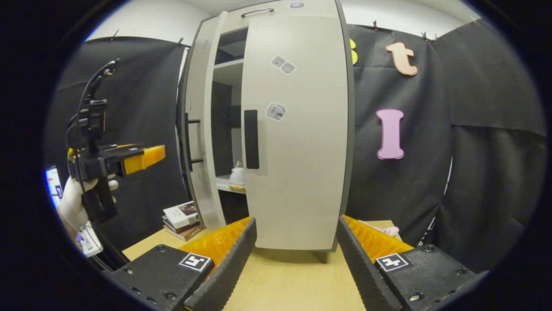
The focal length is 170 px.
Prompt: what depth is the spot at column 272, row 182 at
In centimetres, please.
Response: The depth is 37.2 cm.

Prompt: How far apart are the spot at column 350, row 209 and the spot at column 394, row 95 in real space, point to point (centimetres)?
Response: Somewhere around 72.6 cm.

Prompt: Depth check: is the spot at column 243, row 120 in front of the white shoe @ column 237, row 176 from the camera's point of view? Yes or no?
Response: Yes

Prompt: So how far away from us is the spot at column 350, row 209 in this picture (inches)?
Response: I'd estimate 32.2 in.

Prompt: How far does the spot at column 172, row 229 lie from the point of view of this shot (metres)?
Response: Maybe 0.591 m.

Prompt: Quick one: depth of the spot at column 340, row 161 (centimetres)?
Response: Its depth is about 33.7 cm.

